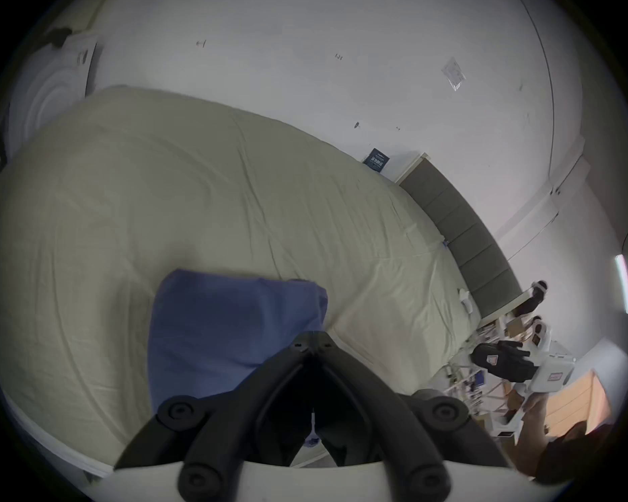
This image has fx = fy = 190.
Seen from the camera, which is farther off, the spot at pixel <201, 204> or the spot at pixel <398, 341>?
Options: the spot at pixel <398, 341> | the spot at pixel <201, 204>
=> the spot at pixel <398, 341>
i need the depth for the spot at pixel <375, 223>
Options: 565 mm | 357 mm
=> 565 mm
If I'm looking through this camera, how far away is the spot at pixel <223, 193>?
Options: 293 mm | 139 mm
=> 293 mm
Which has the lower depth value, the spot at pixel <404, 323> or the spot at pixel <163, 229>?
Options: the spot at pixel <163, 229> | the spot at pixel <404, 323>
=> the spot at pixel <163, 229>
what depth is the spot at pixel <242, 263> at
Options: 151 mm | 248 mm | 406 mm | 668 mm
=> 248 mm
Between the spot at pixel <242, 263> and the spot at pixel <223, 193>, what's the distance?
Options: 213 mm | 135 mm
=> 135 mm
